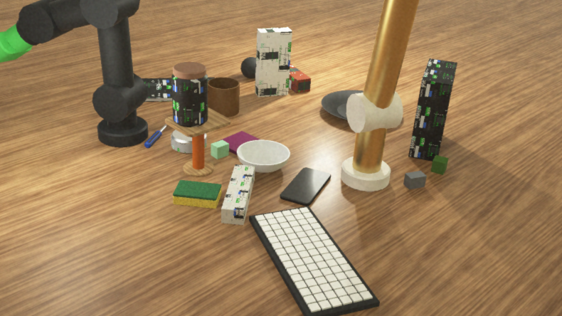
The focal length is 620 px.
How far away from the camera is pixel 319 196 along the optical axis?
132.6 cm

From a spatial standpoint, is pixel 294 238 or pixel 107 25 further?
pixel 107 25

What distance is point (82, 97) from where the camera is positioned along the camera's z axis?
1711 millimetres

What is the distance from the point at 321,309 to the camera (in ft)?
3.280

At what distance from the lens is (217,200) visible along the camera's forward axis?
1265mm

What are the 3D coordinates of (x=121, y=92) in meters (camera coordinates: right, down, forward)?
(-0.364, -0.149, 1.405)

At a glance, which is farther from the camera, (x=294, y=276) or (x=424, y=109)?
(x=424, y=109)

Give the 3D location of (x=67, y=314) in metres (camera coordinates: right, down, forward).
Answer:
(-0.338, 0.248, 0.978)

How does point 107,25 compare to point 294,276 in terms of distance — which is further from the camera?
point 107,25

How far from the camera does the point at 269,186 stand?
135.3 cm

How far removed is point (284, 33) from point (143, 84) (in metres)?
0.445

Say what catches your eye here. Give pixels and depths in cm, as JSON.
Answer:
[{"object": "sponge", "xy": [197, 194], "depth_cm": 125.8}, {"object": "keyboard", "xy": [312, 265], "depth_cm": 109.3}, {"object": "box", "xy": [237, 195], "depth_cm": 124.9}, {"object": "block", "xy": [415, 180], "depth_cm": 136.6}]

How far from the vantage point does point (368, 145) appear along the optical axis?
1.323 metres

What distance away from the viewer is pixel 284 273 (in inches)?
42.25

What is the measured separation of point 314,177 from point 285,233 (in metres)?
0.237

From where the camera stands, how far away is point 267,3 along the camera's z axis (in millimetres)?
2699

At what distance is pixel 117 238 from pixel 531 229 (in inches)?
32.51

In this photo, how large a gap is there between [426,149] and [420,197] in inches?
7.14
